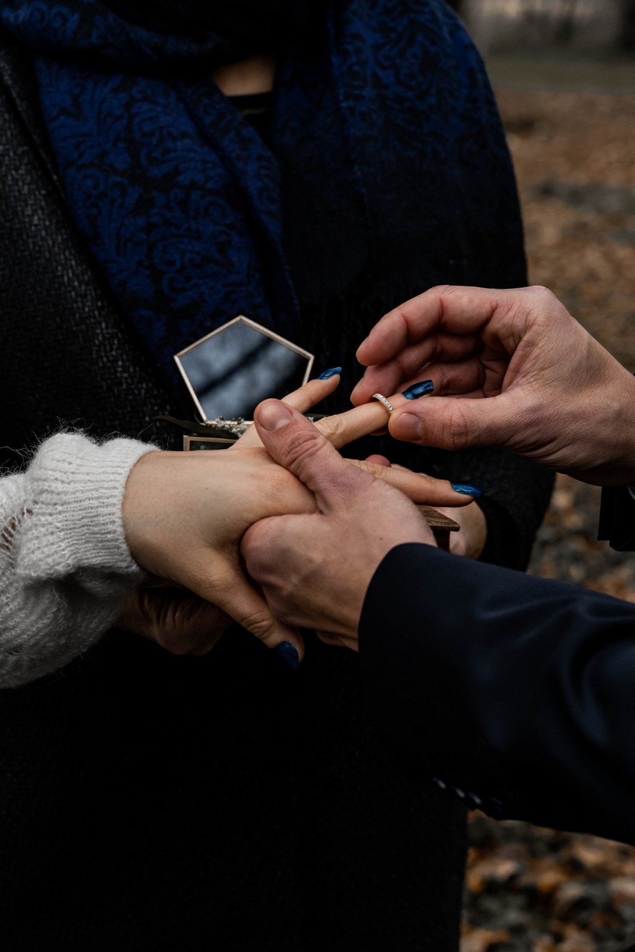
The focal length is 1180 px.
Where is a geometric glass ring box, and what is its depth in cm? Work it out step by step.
Pixel: (251, 382)
Endpoints: (190, 346), (456, 530)
Span in the image = √((456 − 190)² + (530 − 346)²) = 323 px
Real span ≈ 16.0 cm
Distance = focal length × real span / span in the image = 1180 × 16.0 / 323 = 58.5 cm
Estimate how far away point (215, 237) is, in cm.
59.1
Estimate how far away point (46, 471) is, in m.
0.502
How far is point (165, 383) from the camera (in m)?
0.588
